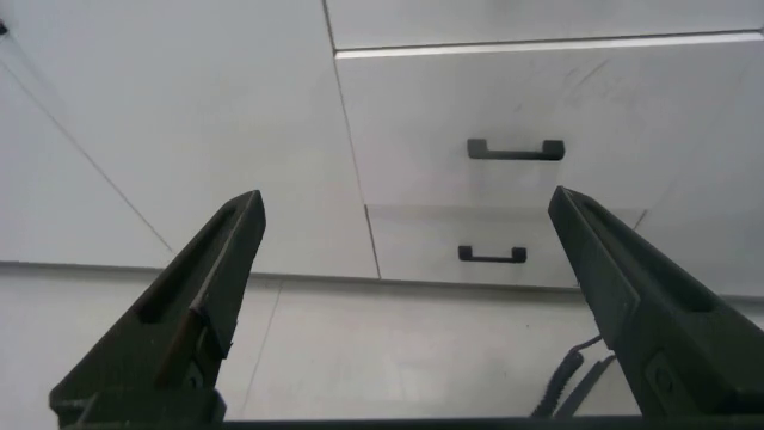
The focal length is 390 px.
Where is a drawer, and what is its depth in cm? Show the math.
Location: (627, 97)
Opposite edges: (351, 136), (714, 119)
Size in the image = sqrt((714 - 351)**2 + (136 - 119)**2) = 363 px
Actual size ~ 39.1 cm
Distance from the camera = focal length * actual size / size in the image = 390 * 39.1 / 363 = 42.0 cm
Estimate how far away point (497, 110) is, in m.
0.413
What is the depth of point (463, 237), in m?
0.594
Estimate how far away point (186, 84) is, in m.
0.438
